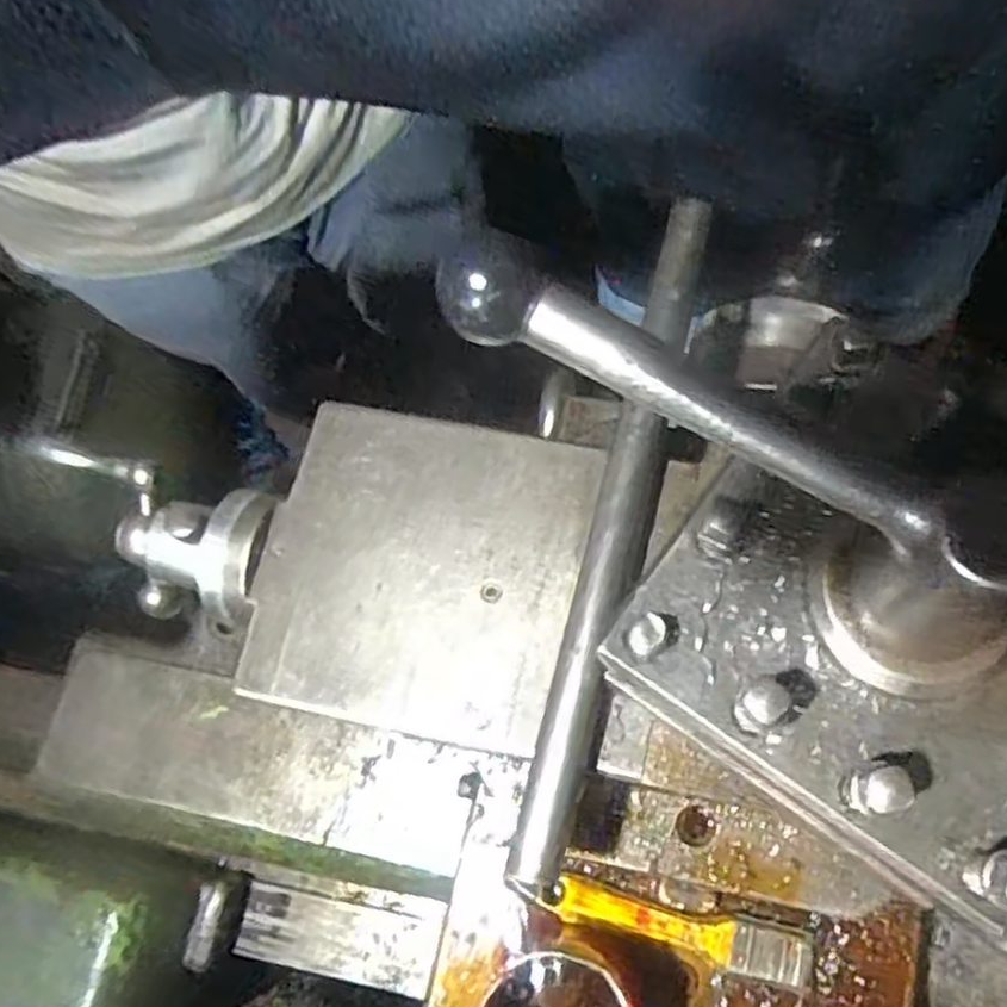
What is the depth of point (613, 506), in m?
0.343
